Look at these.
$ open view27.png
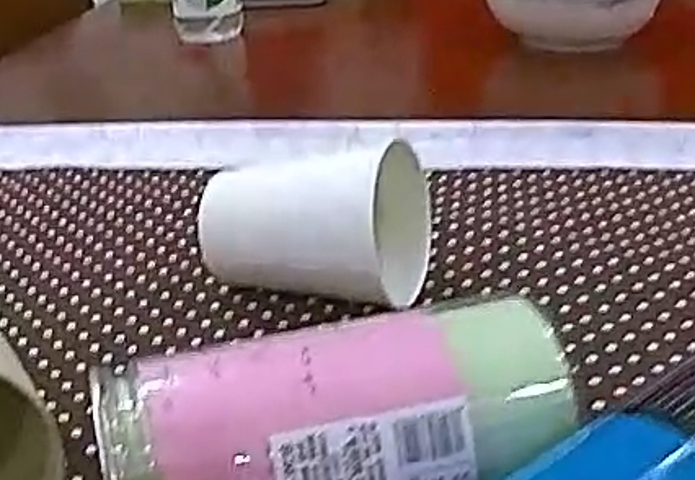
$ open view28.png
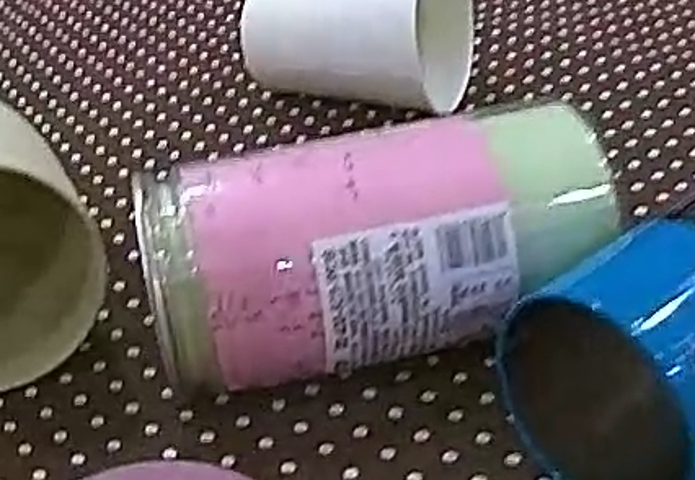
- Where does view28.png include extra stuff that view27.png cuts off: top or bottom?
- Bottom.
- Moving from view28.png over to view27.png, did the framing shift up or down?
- Up.
